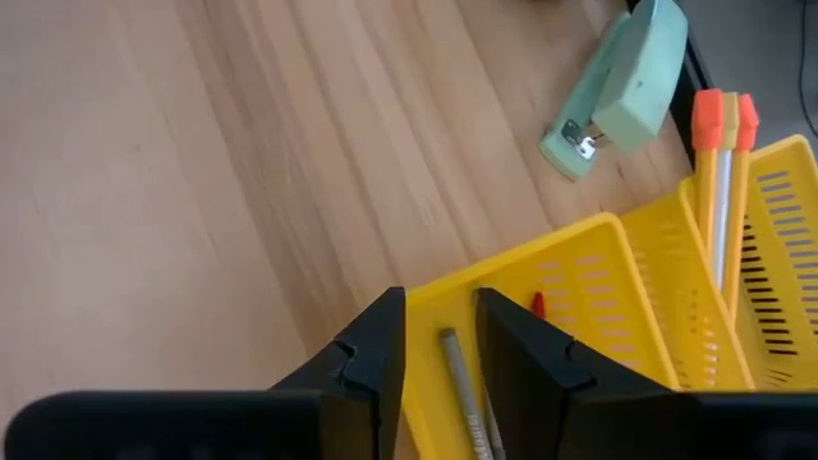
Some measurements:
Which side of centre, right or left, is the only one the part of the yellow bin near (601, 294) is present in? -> Right.
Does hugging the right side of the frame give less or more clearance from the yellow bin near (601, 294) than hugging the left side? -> Less.
